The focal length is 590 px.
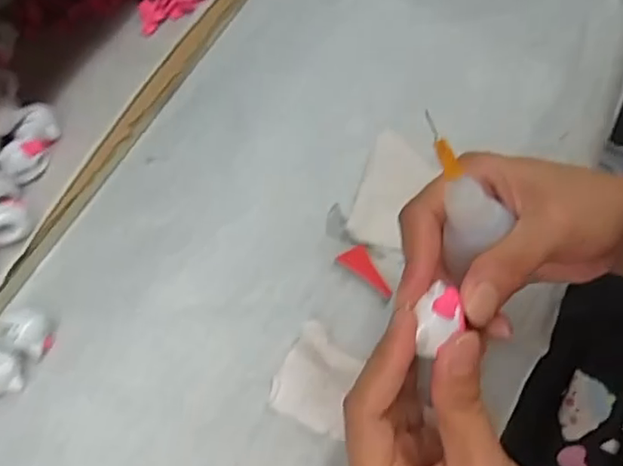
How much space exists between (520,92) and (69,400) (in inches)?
12.69

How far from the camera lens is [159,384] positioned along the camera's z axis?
0.299m

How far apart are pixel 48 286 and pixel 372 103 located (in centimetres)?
22.1

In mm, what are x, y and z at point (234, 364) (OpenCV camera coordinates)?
(-39, 67, 303)

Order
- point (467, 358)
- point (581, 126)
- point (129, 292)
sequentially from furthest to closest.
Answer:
point (581, 126) → point (129, 292) → point (467, 358)

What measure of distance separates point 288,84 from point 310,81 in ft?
0.049

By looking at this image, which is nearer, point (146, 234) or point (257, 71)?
point (146, 234)

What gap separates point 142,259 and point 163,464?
0.365 feet

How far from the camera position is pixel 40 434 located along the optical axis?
286mm

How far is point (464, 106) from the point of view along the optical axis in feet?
1.235

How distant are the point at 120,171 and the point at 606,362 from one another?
0.303m

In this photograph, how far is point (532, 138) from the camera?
368 mm

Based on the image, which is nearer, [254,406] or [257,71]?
[254,406]

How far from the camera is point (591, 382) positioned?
343 mm

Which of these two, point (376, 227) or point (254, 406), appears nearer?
point (254, 406)

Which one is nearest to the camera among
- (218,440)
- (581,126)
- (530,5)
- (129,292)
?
(218,440)

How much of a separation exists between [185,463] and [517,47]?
13.23 inches

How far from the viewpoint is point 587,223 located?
0.226m

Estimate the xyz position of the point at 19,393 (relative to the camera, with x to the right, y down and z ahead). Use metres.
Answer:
(-0.143, 0.079, 0.293)

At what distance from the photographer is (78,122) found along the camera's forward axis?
403mm

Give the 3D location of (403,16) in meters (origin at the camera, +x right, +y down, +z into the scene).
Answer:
(0.067, -0.156, 0.428)

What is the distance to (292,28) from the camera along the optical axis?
1.353ft

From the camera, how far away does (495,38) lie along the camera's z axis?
41.3 cm
